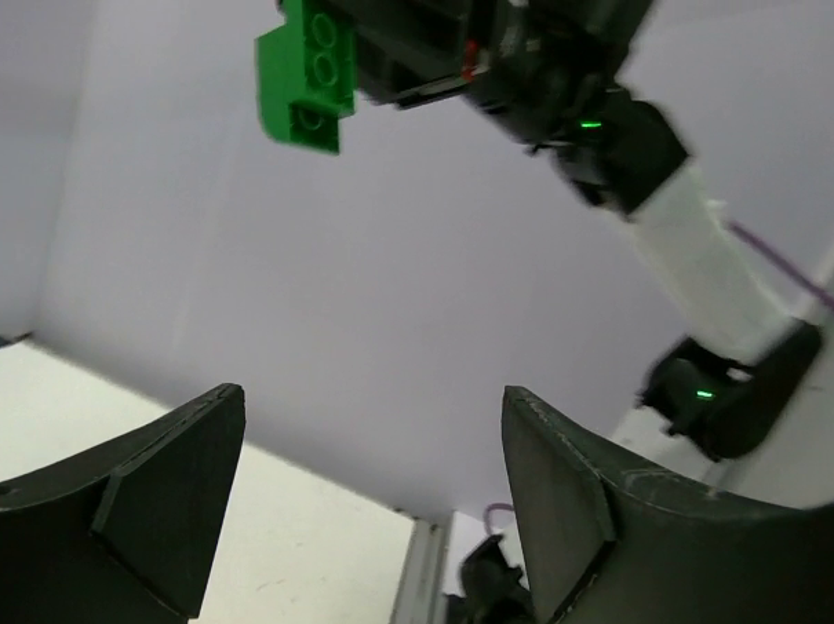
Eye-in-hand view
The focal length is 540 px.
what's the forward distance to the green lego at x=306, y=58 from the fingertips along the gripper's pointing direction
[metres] 0.141 metres
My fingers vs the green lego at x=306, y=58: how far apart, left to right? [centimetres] left by 2.9 centimetres
